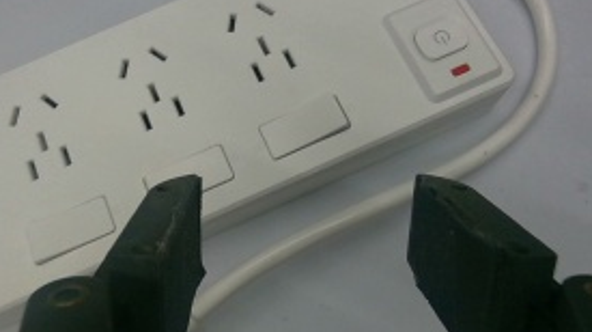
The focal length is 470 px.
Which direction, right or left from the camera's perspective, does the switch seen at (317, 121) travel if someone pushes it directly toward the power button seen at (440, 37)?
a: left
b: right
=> b
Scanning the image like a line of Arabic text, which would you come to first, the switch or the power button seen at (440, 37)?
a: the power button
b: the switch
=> a
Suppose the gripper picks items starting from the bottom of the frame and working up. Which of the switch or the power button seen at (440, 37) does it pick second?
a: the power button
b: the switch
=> a
